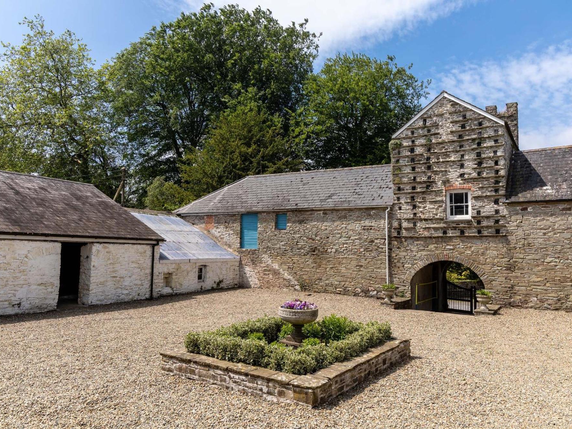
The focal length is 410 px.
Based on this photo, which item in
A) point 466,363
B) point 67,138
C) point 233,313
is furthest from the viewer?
point 67,138

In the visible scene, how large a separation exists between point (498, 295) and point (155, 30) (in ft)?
121

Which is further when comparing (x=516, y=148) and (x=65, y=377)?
(x=516, y=148)

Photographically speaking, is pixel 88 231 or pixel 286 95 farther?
pixel 286 95

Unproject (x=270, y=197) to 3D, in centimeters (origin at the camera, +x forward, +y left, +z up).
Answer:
(2165, 80, 89)

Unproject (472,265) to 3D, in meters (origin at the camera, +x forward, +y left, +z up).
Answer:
(16.40, -7.45, -2.03)

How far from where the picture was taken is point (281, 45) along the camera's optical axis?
126ft

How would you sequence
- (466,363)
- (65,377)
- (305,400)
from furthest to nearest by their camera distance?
1. (466,363)
2. (65,377)
3. (305,400)

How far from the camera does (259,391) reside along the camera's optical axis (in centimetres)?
634

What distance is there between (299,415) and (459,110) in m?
15.3

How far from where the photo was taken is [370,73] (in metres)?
34.5

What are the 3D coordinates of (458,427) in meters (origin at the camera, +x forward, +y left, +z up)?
(5.45, -2.30, -2.83)

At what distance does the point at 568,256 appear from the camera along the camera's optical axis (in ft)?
48.8

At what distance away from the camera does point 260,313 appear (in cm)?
1390

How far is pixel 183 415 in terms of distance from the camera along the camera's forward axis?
566 cm

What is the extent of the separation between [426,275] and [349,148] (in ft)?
55.7

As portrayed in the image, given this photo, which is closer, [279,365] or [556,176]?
[279,365]

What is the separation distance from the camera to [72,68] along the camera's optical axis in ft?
112

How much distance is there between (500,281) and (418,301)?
372cm

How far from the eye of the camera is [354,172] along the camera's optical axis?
2135 cm

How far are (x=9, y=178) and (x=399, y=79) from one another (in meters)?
30.1

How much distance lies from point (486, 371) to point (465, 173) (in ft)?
34.9

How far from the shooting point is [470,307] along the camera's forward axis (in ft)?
71.1
